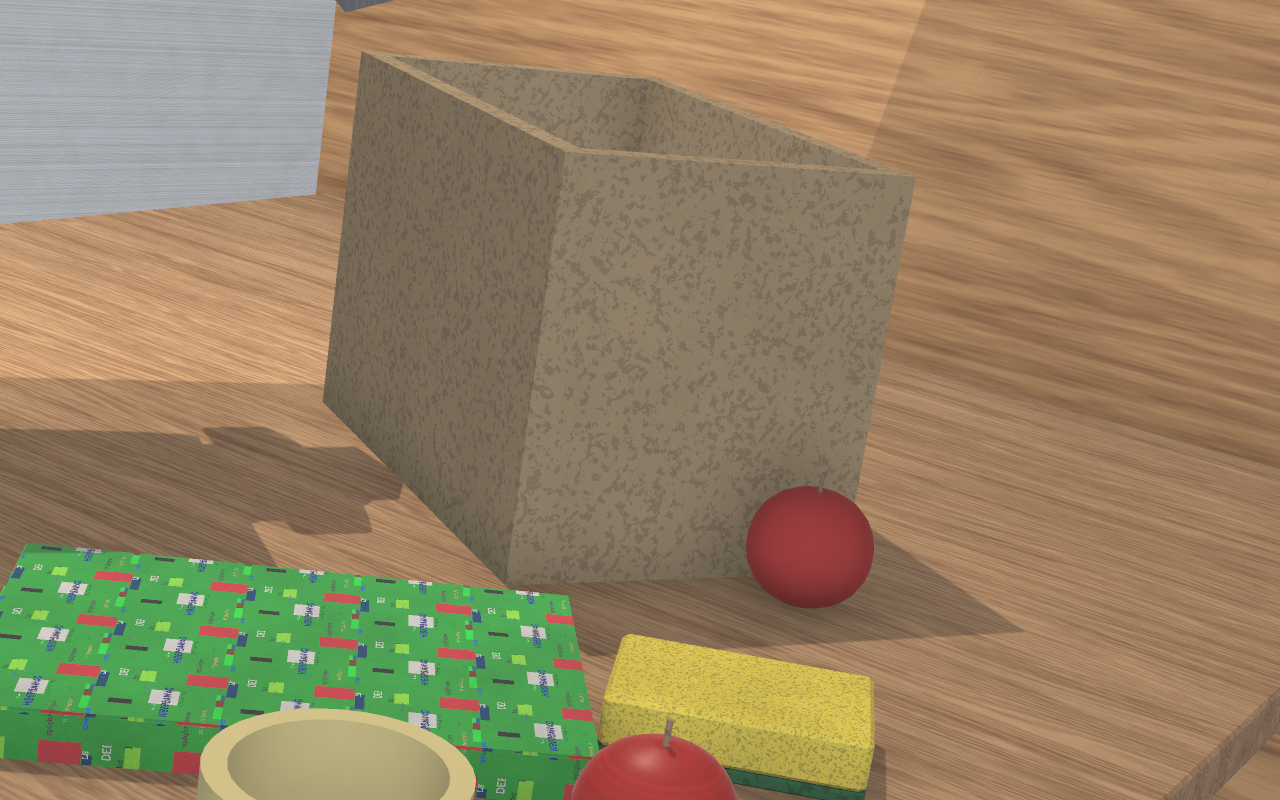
(1) Tell me how far it is between point (229, 125) and the sponge at (747, 715). I need it in meters. Reply in plain English.
Solution: A straight line from point (229, 125) to the sponge at (747, 715) would be 3.958 metres long.
(2) Please tell me the depth of point (391, 316) as seen from the camera. I need it in meters. Reply in plain English.
Solution: In camera coordinates, point (391, 316) has a depth of 1.157 metres.
(3) What's the depth of the sponge at (747, 715) in this frame (meters)? Reply in plain English.
Solution: The sponge at (747, 715) appears at a camera distance of 0.833 metres.
(4) camera to point (823, 781) distance pls
I need it in meters. Reply in plain English.
Solution: The camera is separated from point (823, 781) by 0.830 metres.
(5) How far away does point (426, 502) sit from the point where this was shot (meters)? Reply in plain English.
Solution: From where the picture was taken, point (426, 502) is about 1.106 metres away.
(6) Estimate the distance from the camera to point (242, 578). I need it in meters. Reply in plain English.
Solution: The estimated depth of point (242, 578) from the camera is 0.913 metres.
(7) How much distance separates the camera from point (351, 598) (meters)? Reply in plain English.
Solution: The range from the camera to point (351, 598) is 0.910 metres.
